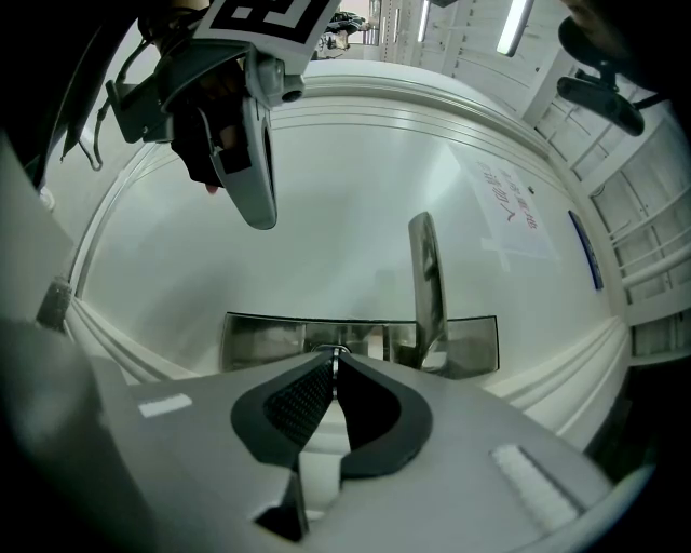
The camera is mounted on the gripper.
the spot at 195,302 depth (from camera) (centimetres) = 17.2
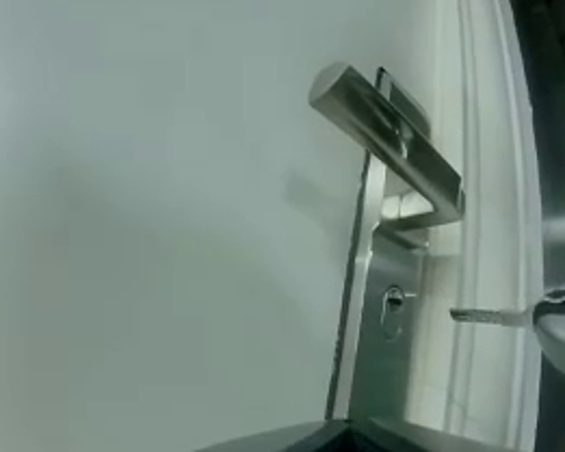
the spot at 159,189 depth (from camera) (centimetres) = 15.3
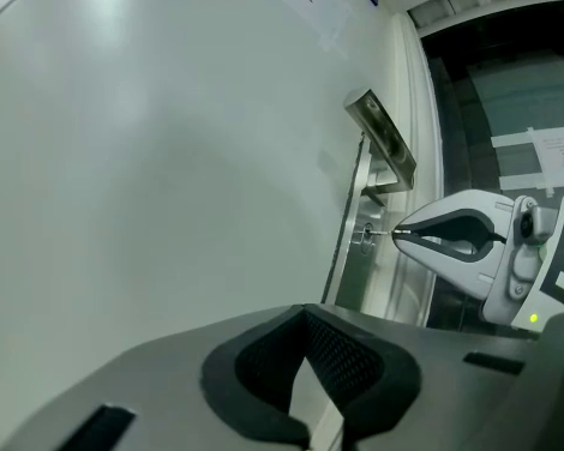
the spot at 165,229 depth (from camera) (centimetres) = 10.8
